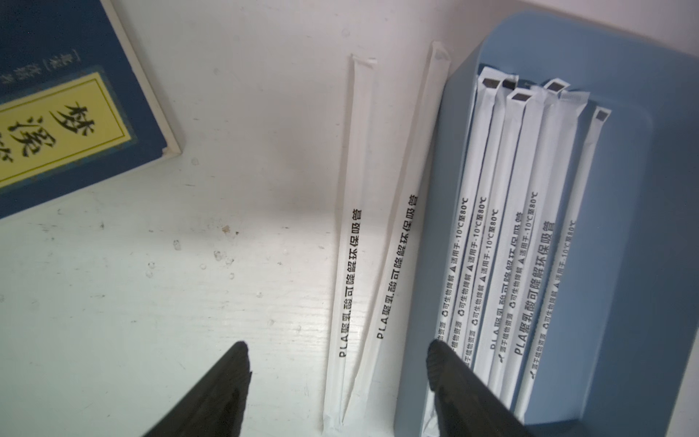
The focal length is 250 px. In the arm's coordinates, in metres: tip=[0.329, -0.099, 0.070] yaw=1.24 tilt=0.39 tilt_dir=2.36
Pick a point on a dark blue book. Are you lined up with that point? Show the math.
Dark blue book: at (57, 113)
Where the gripper would land: (329, 287)
Error right in the picture ≈ -0.125 m
Error up in the picture ≈ 0.091 m
Picture right, in the arm's axes = (cos(yaw), sin(yaw)) = (cos(1.24), sin(1.24)) = (0.325, 0.946)
Picture up, in the arm's axes = (-sin(yaw), cos(yaw)) = (-0.946, 0.325)
Move = error right × picture right + error up × picture up = -0.125 × (0.325, 0.946) + 0.091 × (-0.946, 0.325) = (-0.127, -0.089) m
Goal = tip + move = (0.329, -0.099) + (-0.127, -0.089) = (0.202, -0.188) m
Distance to move = √((-0.127)² + (-0.089)²) = 0.155 m
Lined up (within 0.02 m)? 0.155 ≥ 0.02, so no
